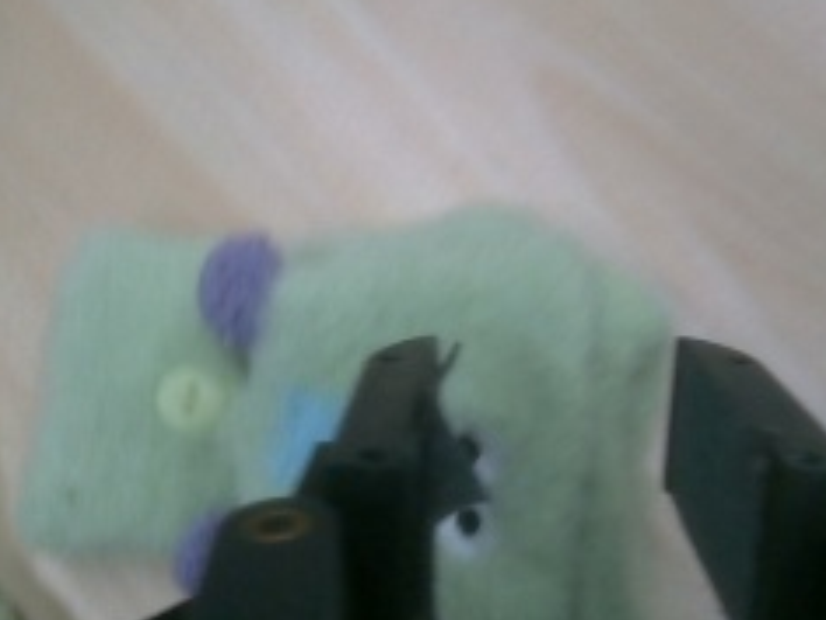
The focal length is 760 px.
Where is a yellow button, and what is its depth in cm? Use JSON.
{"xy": [190, 390], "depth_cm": 14.6}
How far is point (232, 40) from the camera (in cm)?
16.7
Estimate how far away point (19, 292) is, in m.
0.16
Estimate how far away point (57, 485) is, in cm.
14.6
